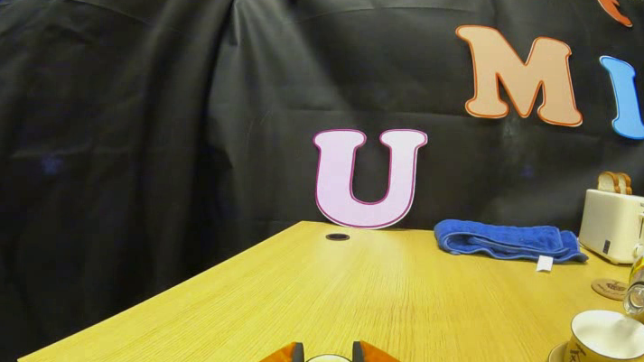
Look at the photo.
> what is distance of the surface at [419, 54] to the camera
676 millimeters
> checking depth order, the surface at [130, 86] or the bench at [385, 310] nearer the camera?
The bench at [385, 310]
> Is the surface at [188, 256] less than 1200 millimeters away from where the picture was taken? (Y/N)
Y
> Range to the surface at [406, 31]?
683 millimeters
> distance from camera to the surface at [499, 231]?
528 millimeters
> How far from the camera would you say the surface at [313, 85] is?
788 millimeters
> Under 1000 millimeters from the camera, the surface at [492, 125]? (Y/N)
Y
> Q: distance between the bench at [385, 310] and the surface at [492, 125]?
596 millimeters
